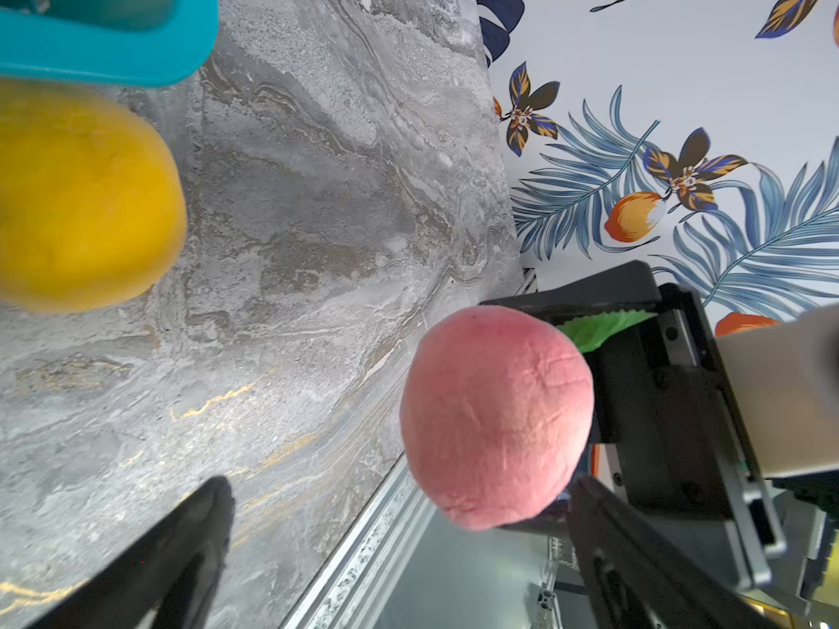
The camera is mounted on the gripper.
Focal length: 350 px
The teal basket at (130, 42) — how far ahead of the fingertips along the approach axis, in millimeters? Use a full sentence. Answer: Moving straight along its axis, the tool tip reaches the level of the teal basket at (130, 42) after 56 mm.
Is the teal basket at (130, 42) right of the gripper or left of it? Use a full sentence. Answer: To reach the teal basket at (130, 42), the hand has to go left.
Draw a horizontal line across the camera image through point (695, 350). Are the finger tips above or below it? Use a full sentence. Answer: The finger tips appear below point (695, 350) in the camera image.
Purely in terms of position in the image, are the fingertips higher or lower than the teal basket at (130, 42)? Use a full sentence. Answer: In the image, the fingertips appear lower than the teal basket at (130, 42).
